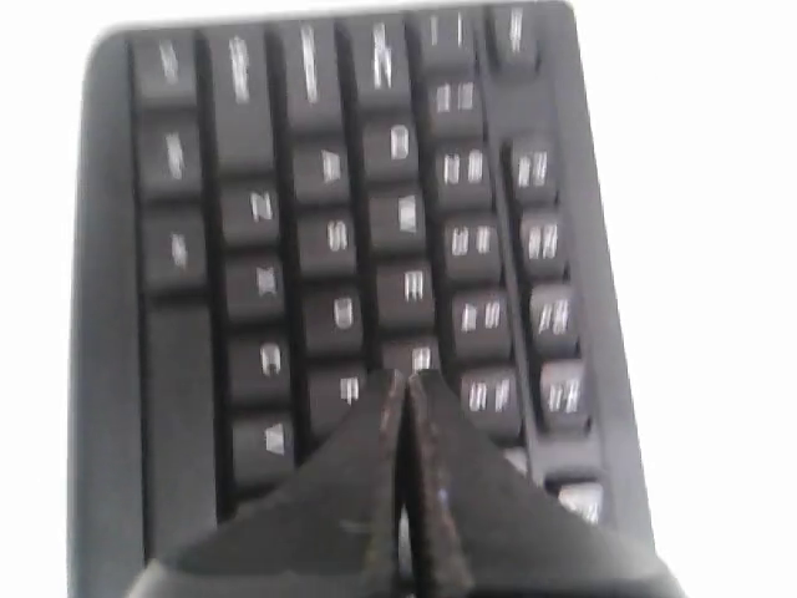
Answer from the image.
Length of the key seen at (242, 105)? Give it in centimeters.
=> A ruler laid along the key seen at (242, 105) would read about 4.1 cm.
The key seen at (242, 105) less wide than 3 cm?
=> Yes
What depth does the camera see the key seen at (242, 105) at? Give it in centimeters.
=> The photo places the key seen at (242, 105) at a depth of 16.1 cm.
